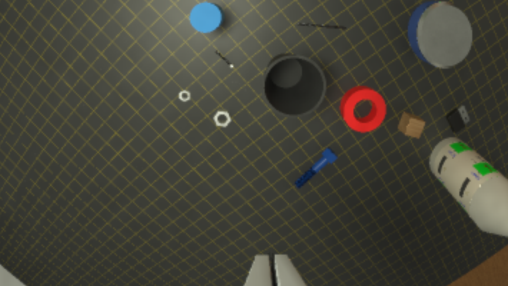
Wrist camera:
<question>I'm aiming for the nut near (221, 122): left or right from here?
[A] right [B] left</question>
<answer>[B]</answer>
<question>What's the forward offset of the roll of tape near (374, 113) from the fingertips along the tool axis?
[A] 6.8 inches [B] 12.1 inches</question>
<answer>[B]</answer>
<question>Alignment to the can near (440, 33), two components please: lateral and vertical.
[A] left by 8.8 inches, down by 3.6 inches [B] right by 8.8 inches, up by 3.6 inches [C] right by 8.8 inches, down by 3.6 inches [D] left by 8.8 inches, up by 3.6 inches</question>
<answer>[B]</answer>
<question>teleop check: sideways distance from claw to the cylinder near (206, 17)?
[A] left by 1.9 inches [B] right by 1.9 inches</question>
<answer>[A]</answer>
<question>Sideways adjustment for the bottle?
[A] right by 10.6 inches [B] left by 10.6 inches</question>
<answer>[A]</answer>
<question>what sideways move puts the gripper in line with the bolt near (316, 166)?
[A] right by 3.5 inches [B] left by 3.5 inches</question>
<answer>[A]</answer>
